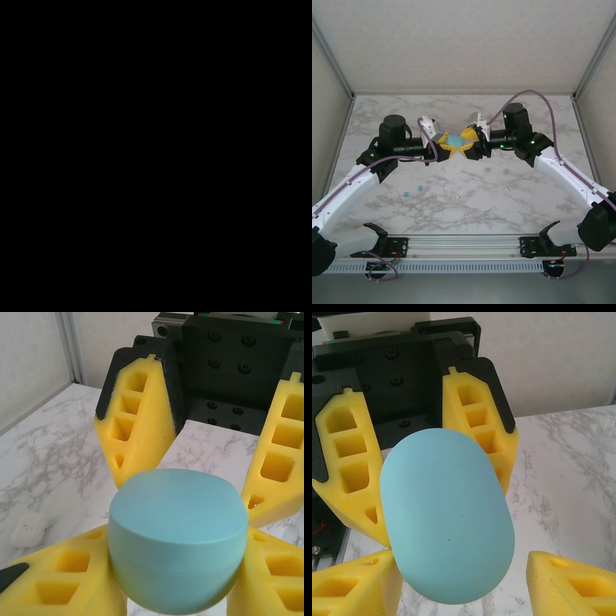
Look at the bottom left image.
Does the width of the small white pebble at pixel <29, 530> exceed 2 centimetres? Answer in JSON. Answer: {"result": true}
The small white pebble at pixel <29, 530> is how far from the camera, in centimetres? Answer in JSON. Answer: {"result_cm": 38.6}
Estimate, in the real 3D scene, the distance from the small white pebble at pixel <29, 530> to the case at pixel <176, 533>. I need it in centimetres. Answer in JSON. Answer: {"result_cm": 41.2}
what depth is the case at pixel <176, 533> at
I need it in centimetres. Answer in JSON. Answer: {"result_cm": 5.5}
